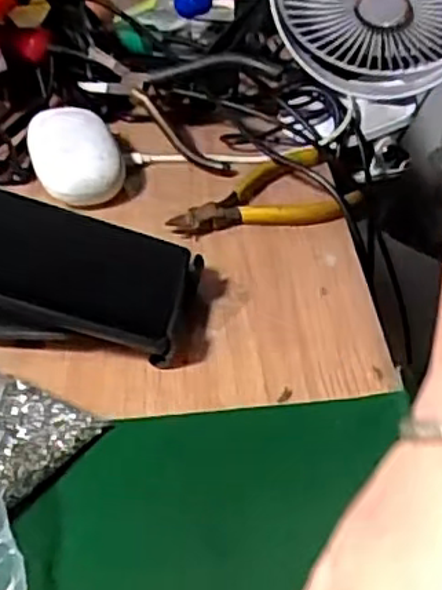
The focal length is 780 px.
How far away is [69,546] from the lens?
31.7 cm

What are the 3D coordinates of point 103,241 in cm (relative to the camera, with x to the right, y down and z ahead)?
(-6.2, -2.9, 42.6)

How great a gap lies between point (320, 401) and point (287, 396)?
0.016 m

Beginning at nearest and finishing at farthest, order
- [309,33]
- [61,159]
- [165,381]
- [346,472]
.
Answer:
[346,472] → [165,381] → [61,159] → [309,33]

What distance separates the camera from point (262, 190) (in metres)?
0.512

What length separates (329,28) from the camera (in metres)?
0.577

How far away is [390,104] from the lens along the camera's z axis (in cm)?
58.4

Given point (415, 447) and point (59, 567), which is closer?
point (415, 447)

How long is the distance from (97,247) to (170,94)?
18.5cm

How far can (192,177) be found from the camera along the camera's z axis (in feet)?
1.744

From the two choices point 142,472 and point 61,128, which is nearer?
point 142,472

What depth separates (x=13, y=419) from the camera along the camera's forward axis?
0.343 m

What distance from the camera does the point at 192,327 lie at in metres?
0.410

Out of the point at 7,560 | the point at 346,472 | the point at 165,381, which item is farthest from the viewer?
the point at 165,381

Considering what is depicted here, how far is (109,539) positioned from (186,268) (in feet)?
0.504

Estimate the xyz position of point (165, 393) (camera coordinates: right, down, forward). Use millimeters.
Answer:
(-26, 48, 379)

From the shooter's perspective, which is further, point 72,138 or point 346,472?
point 72,138

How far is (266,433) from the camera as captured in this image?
356 mm

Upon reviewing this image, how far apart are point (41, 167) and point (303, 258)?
0.599 feet

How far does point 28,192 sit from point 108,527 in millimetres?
279

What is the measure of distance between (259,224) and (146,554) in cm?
23.2

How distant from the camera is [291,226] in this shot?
0.481 metres

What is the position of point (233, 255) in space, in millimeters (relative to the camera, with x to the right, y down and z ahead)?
(8, -23, 464)
